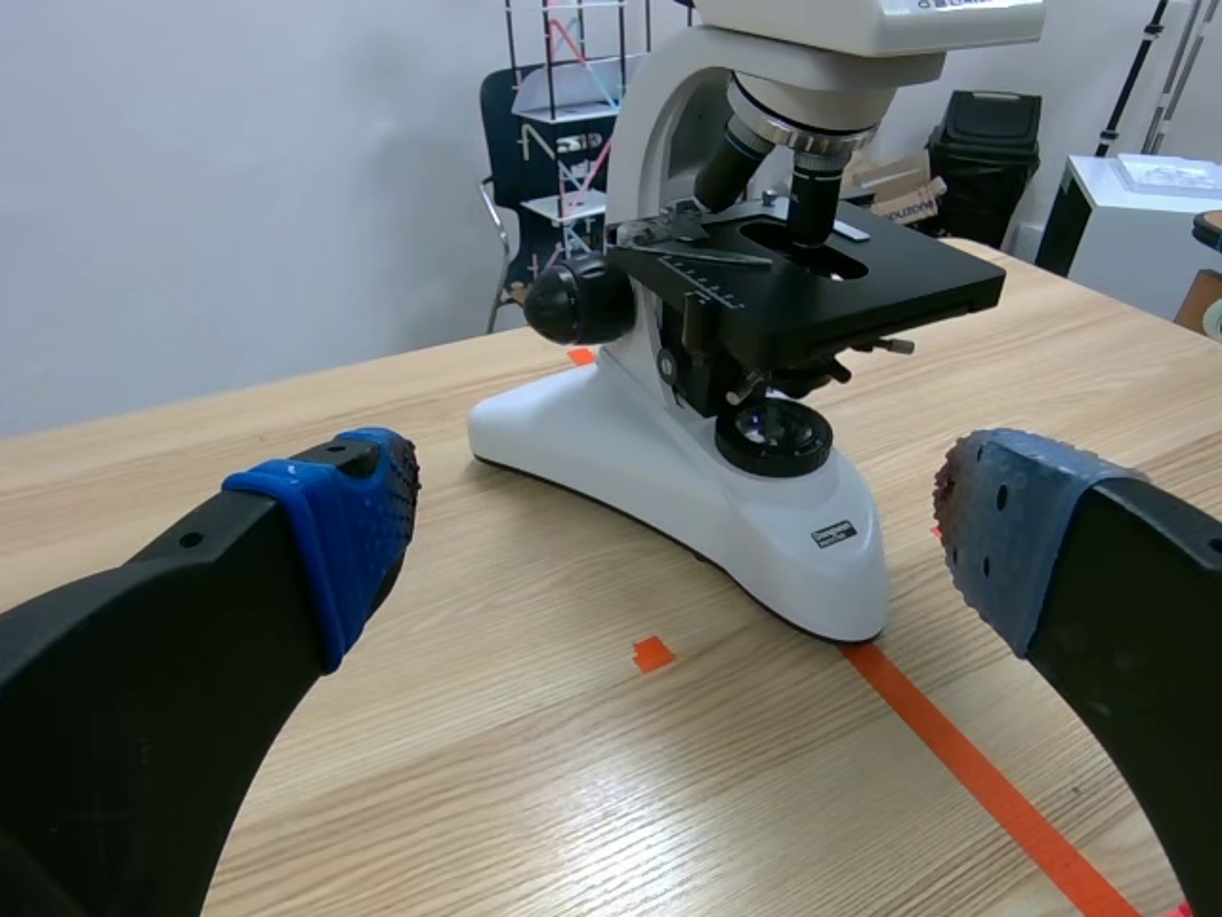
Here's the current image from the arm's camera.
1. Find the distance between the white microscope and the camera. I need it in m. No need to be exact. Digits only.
0.33
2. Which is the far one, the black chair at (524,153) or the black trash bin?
black trash bin
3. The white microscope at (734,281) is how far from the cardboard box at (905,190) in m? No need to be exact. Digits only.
2.17
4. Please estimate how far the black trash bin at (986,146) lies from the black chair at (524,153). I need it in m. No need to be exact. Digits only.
1.53
